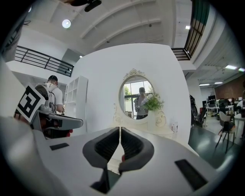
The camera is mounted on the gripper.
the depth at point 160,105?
46.8 centimetres
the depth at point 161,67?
58.9 centimetres
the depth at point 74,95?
116.5 centimetres
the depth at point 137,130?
59.6 centimetres
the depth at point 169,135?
38.3 centimetres
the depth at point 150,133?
49.1 centimetres
